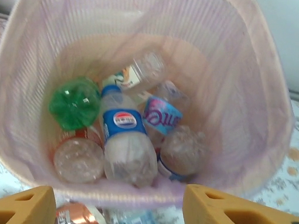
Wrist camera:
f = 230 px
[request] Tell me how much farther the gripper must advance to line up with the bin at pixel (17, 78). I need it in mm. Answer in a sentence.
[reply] The along-axis distance from the fingertips to the bin at pixel (17, 78) works out to 151 mm.
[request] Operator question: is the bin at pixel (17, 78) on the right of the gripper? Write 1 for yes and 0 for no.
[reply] 0
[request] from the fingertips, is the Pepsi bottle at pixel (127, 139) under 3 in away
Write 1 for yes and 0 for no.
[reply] 0
